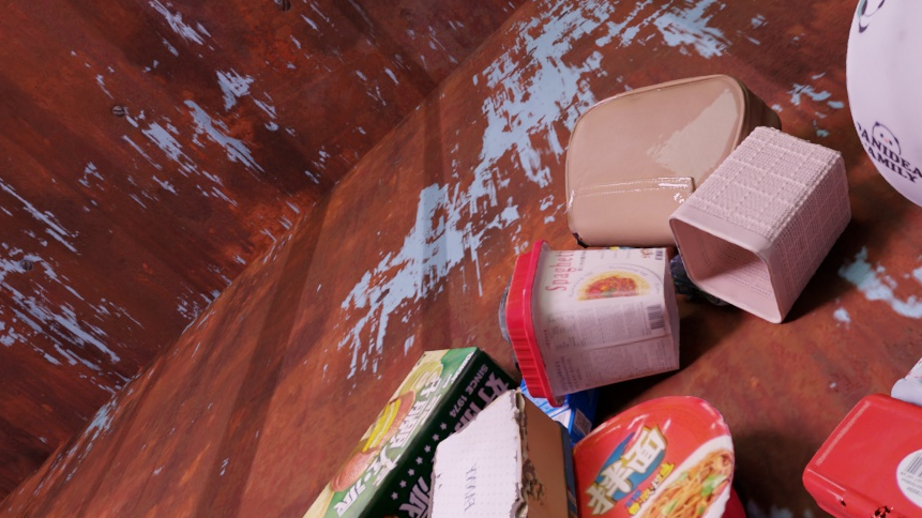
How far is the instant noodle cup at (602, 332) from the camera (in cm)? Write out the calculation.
Edges: (504, 319), (679, 319)
Actual size ≈ 14.3 cm
Size in the image = 679 - 504 = 175 px
Focal length ≈ 980 px
Depth = focal length · actual size / size in the image = 980 · 14.3 / 175 = 80.1 cm
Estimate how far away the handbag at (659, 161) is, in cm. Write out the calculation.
Edges: (574, 127), (781, 127)
Actual size ≈ 18.1 cm
Size in the image = 781 - 574 = 207 px
Depth = focal length · actual size / size in the image = 980 · 18.1 / 207 = 85.7 cm
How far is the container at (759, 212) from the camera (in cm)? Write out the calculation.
Edges: (818, 144), (715, 296)
Actual size ≈ 13.8 cm
Size in the image = √((818 - 715)² + (296 - 144)²) = 184 px
Depth = focal length · actual size / size in the image = 980 · 13.8 / 184 = 73.5 cm
